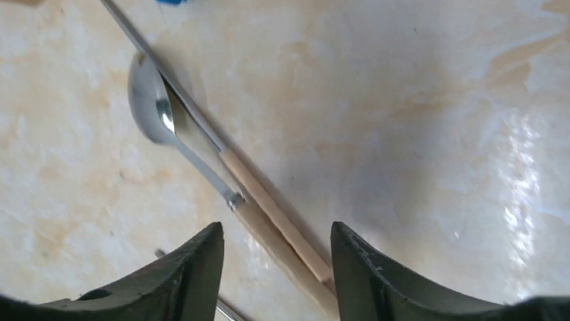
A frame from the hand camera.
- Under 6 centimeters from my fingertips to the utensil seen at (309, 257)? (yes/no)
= yes
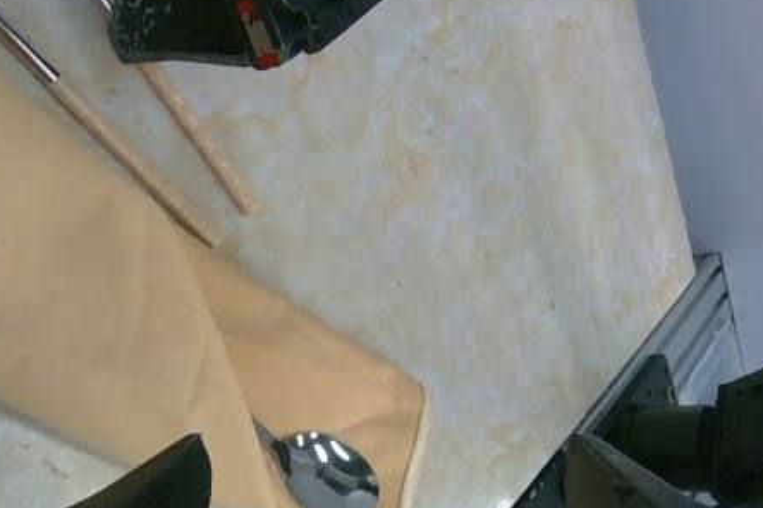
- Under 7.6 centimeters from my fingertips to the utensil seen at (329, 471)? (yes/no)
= no
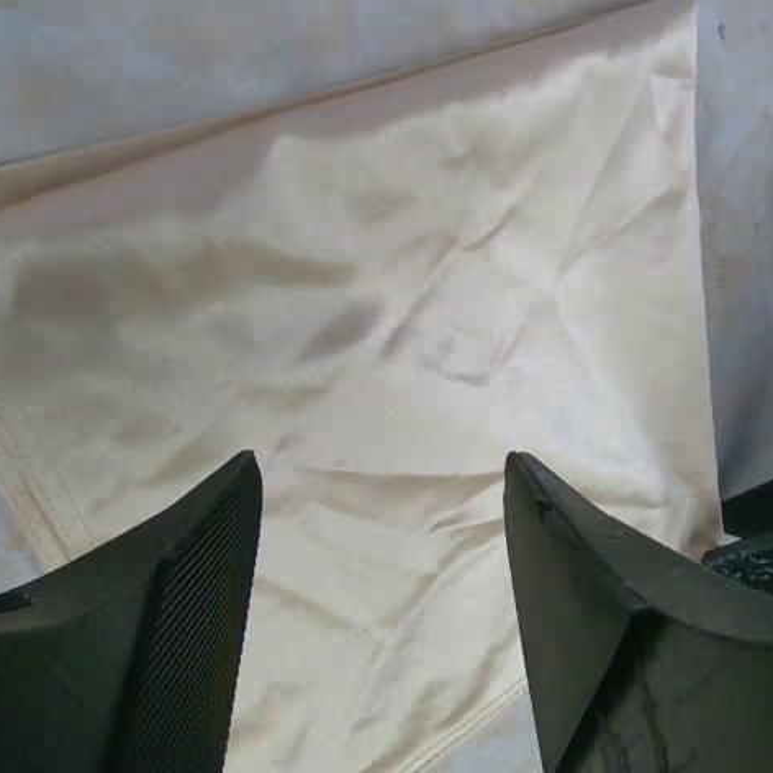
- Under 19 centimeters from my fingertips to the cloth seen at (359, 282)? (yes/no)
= yes
